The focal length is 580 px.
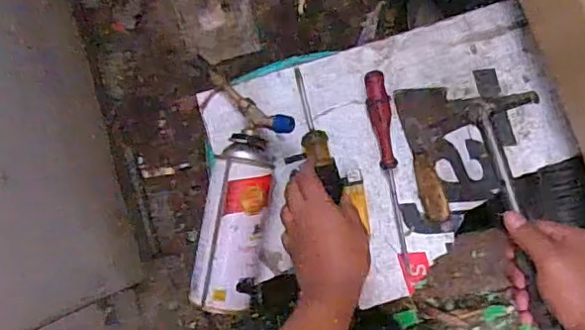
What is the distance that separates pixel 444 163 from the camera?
0.647 m

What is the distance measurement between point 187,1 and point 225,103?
53.2 cm

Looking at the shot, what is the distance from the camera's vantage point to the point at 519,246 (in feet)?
1.599

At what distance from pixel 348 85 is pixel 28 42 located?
456mm

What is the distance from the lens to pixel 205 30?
111.0cm

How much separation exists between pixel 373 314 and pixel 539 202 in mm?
536

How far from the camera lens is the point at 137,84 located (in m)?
1.103

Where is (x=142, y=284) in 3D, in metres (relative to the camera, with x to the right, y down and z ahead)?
(-0.242, 0.193, 0.935)

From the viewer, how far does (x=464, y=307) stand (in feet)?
3.633

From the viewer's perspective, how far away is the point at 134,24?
1091 mm

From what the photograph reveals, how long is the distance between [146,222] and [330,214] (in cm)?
61.8

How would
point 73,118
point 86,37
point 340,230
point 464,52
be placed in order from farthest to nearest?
point 86,37
point 73,118
point 464,52
point 340,230

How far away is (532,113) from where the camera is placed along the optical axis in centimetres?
63.4

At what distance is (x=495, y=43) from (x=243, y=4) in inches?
23.36

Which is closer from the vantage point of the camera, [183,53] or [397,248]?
[397,248]

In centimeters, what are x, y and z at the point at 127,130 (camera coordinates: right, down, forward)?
(-31.1, -6.5, 109.4)

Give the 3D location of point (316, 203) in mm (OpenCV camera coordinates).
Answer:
(23, 38, 569)

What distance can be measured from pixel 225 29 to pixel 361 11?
26.6cm

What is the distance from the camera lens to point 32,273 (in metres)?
0.675

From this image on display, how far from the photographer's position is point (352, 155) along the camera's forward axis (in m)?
0.653

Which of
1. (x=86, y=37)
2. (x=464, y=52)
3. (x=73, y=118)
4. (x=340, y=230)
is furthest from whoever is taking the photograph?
(x=86, y=37)

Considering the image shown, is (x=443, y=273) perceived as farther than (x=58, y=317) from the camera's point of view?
Yes

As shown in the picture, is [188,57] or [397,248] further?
[188,57]
